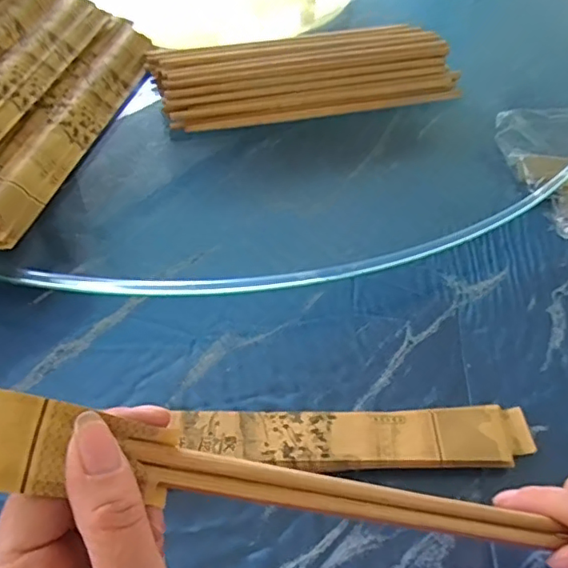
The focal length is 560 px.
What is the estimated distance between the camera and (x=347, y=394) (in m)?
0.37

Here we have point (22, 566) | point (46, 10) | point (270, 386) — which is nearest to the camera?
point (22, 566)

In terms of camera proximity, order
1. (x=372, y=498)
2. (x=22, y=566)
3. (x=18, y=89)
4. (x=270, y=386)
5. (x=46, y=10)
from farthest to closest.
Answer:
(x=46, y=10) > (x=18, y=89) > (x=270, y=386) > (x=372, y=498) > (x=22, y=566)

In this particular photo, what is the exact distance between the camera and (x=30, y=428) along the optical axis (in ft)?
0.57

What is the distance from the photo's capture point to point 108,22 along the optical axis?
510 mm

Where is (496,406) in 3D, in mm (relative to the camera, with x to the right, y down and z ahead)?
(137, 79, 359)

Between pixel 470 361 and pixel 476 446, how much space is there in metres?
0.07

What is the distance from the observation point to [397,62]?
1.663 feet

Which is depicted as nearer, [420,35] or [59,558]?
[59,558]

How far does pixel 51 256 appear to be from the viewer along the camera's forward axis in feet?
1.29

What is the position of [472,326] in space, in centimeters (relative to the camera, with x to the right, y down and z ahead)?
(13.8, 3.1, 40.7)

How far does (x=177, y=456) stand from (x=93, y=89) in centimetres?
36.8

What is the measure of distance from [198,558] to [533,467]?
207 millimetres

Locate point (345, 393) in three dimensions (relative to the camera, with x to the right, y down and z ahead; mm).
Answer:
(41, 73, 369)

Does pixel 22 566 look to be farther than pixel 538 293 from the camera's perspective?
No

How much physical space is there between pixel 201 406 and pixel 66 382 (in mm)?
88

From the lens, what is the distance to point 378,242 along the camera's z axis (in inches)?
17.96

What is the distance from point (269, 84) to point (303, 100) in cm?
3.3

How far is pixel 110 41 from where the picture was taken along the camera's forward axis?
1.651 ft

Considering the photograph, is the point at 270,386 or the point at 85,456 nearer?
the point at 85,456

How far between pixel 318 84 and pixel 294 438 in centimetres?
31.3

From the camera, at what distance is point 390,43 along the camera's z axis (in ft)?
1.66

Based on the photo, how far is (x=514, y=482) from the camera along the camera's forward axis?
1.104 feet
